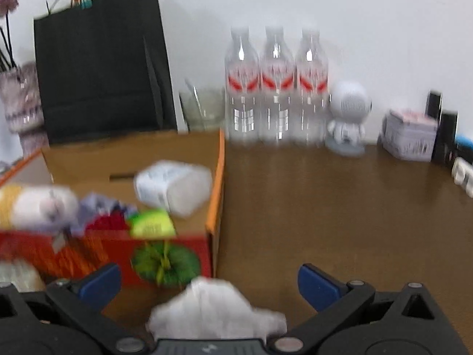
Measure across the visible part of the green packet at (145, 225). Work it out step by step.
Physical span ≈ 4.7 cm
Edges: (129, 228), (173, 221)
Span in the image = √((173 - 129)² + (228 - 221)²) = 45 px
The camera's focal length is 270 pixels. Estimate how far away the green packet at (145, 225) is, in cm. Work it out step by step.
Depth = focal length · physical span / span in the image = 270 · 4.7 / 45 = 28.2 cm
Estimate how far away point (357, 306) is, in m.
0.070
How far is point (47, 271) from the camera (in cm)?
23.9
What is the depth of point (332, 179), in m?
0.380
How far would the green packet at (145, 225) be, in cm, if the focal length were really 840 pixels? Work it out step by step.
Depth = focal length · physical span / span in the image = 840 · 4.7 / 45 = 87.7 cm
